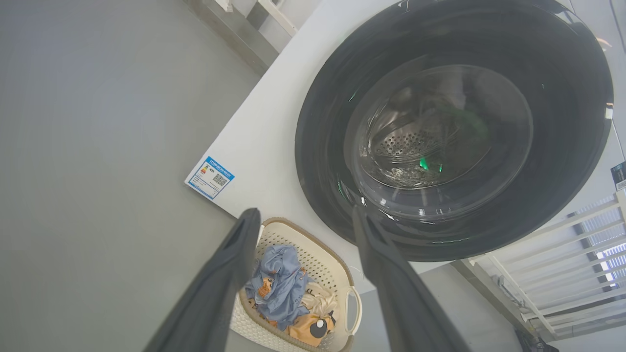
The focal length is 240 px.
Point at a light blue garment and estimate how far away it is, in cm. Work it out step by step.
Location: (279, 267)
Endpoints: (262, 259), (301, 315)
Span in pixels = √((301 − 262)² + (315 − 259)²) = 68 px
Physical span ≈ 14.4 cm
Distance from the camera = focal length × physical span ÷ span in pixels = 240 × 14.4 ÷ 68 = 50.8 cm
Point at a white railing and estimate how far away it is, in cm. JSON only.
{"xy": [544, 264], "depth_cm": 164.6}
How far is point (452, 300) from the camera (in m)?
1.293
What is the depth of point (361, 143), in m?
0.454
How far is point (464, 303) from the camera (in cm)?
139.8
